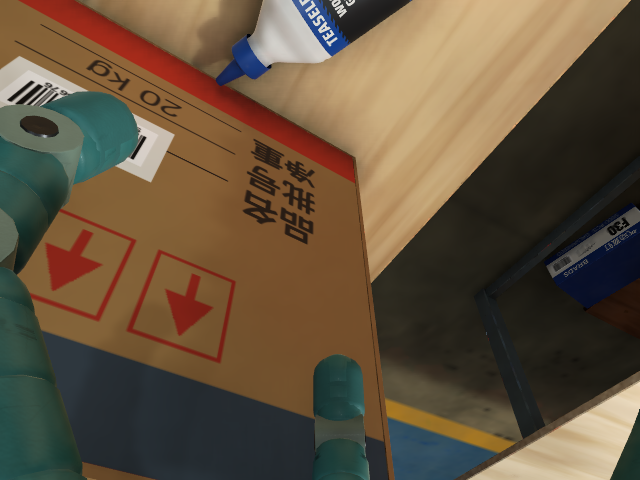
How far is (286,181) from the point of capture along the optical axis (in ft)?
1.11

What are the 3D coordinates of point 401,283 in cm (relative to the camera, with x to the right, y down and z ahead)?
(27.5, 14.7, 159.3)

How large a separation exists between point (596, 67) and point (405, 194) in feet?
3.13

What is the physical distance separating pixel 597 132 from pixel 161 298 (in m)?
1.34

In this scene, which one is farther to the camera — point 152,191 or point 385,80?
point 385,80

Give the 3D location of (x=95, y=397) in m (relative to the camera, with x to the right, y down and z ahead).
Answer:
(-0.079, 0.056, 0.167)

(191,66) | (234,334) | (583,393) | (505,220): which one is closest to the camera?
(234,334)

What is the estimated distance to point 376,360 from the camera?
262mm

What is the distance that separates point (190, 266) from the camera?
233 millimetres

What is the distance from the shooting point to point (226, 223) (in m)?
0.27

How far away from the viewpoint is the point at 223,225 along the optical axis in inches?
10.56

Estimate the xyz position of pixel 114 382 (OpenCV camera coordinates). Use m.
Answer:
(-0.076, 0.053, 0.174)

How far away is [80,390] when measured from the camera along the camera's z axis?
0.17m

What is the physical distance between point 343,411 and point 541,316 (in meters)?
1.75

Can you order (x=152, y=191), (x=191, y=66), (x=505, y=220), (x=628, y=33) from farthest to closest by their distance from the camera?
(x=505, y=220), (x=628, y=33), (x=191, y=66), (x=152, y=191)

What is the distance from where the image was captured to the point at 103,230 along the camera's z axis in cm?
21.9

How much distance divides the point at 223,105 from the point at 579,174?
49.20 inches

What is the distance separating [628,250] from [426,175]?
120.1cm

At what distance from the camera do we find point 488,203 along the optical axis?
138.3 centimetres

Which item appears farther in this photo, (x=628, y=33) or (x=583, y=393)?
(x=583, y=393)

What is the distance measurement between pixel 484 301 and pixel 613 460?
0.76 m

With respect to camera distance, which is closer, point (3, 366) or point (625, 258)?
point (3, 366)

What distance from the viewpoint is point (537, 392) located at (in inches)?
79.27
